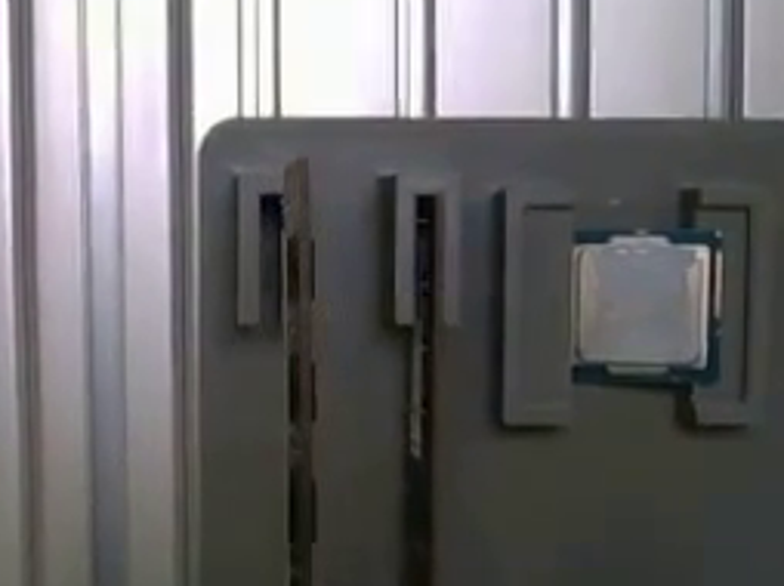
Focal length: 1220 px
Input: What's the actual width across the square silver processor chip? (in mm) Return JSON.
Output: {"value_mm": 32}
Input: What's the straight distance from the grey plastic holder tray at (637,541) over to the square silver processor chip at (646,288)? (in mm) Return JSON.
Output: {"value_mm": 65}
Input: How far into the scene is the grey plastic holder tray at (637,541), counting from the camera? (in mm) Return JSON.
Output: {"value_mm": 306}
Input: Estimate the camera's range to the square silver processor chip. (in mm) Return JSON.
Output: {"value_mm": 293}
